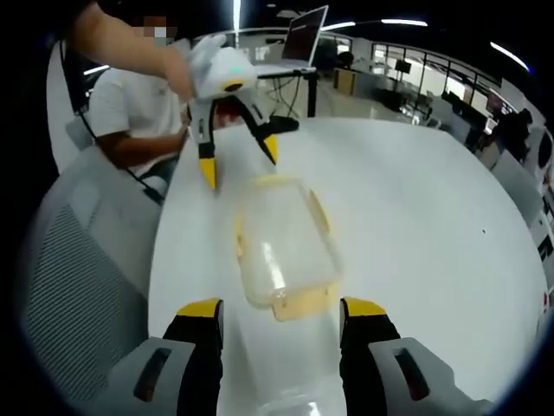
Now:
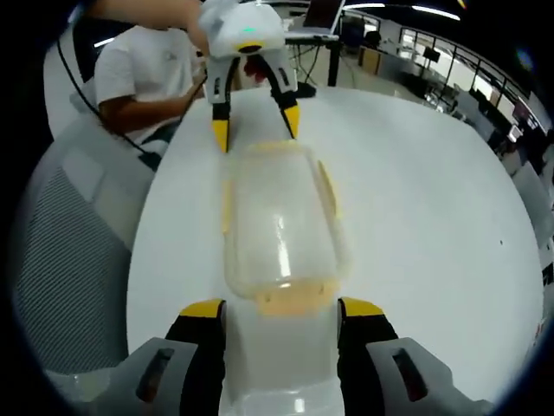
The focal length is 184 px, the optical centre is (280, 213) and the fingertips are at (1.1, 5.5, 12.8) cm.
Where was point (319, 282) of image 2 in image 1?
[323, 288]
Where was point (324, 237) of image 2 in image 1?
[320, 252]
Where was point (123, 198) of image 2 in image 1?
[130, 232]
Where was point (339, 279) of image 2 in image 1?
[338, 283]
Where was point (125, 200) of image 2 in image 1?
[133, 233]
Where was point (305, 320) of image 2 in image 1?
[316, 320]
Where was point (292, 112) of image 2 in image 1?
[271, 142]
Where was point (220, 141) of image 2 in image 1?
[208, 179]
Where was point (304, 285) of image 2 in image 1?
[310, 290]
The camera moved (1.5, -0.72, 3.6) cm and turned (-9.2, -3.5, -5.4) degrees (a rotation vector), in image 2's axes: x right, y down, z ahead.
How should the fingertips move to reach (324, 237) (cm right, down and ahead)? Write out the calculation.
Match in image 1: (320, 252)
Lens distortion: small
Without the rotation = (320, 252) rotated by (9.2, 3.5, 5.4) degrees = (328, 226)
Disparity in y = 226 - 237 = -11 px
Pixels from centre = 226 - 213 = 13 px
Depth = (focal length * move down - pixels from centre * move ahead) / disparity = (184 * (-0.72) - 13 * 3.6) / (-11) = (-132.48 - 46.8) / (-11) = -179.28 / (-11) = 16.3 cm
Right of the camera = (x - centre x) * depth / focal length = (324 - 280) * 16.3 / 184 = 3.9 cm
Down from the camera = (y - centre y) * depth / focal length = (237 - 213) * 16.3 / 184 = 2.1 cm
Offset = (right, down, depth) - fingertips = (3.9, 2.1, 16.3) - (1.1, 5.5, 12.8) = (2.8, -3.4, 3.5) cm
Between the fingers? no
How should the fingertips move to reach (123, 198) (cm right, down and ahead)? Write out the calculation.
Match in image 1: (130, 232)
Lens distortion: too large to triangulate
Estimated depth ~ 18.0 cm
Right of the camera ~ -21.2 cm
Down from the camera ~ -2.0 cm
Offset = (right, down, depth) - fingertips = (-21.2, -2.0, 18.0) - (1.1, 5.5, 12.8) = (-22.3, -7.5, 5.2) cm
Between the fingers? no
